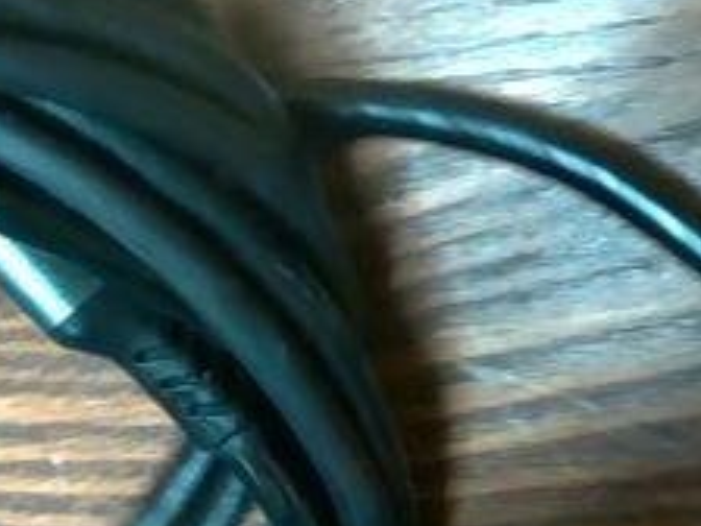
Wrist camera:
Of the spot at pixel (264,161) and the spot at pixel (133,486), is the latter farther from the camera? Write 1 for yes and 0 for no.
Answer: 1
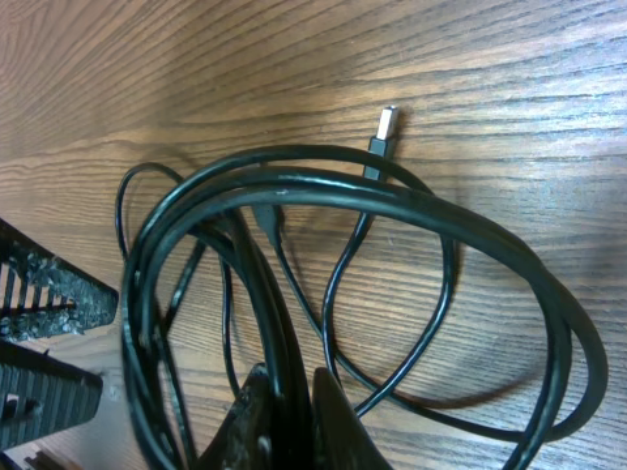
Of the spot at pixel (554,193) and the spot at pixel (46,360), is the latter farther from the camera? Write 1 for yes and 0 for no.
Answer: 0
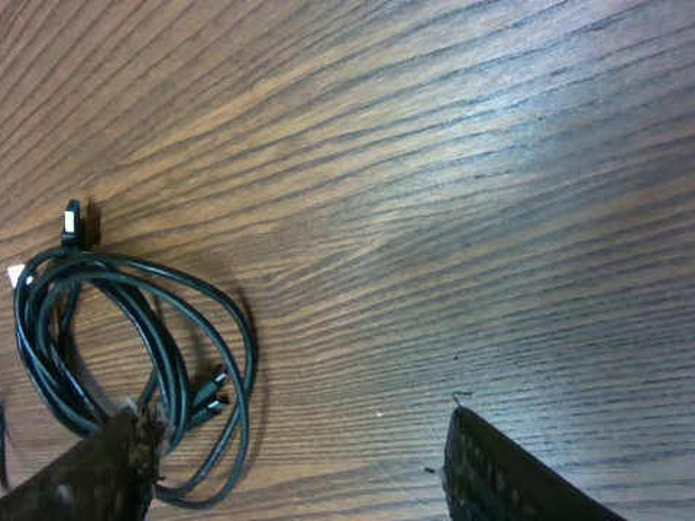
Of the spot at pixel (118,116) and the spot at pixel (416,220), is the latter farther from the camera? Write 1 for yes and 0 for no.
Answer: 0
